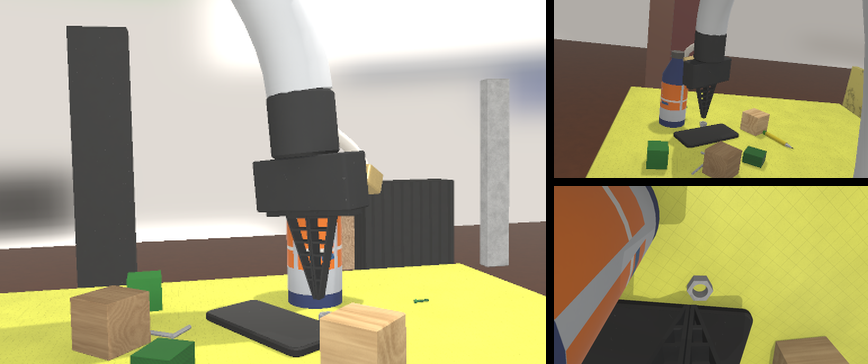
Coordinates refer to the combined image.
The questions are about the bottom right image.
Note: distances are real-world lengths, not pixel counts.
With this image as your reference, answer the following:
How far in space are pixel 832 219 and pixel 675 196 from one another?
10.4 centimetres

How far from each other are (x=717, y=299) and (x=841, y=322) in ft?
0.38

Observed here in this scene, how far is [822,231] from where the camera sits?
0.13 m

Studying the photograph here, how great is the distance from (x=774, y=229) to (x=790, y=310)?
0.07m

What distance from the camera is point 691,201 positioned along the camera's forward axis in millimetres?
118

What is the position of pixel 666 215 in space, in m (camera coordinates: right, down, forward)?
(-0.027, -0.036, 0.120)

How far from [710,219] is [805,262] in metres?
0.08

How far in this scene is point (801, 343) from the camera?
0.17 metres

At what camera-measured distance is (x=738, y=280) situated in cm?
14.5

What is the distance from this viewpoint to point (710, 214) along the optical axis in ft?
0.40

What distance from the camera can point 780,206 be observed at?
0.408ft

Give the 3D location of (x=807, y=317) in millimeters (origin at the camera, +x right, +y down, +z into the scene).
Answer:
(83, 37, 168)

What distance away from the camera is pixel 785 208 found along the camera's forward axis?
12.5cm

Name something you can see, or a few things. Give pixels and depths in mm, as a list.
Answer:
- nut [701,293]: 143 mm
- cube [810,361]: 155 mm
- phone [650,325]: 146 mm

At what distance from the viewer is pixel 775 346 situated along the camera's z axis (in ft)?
0.58
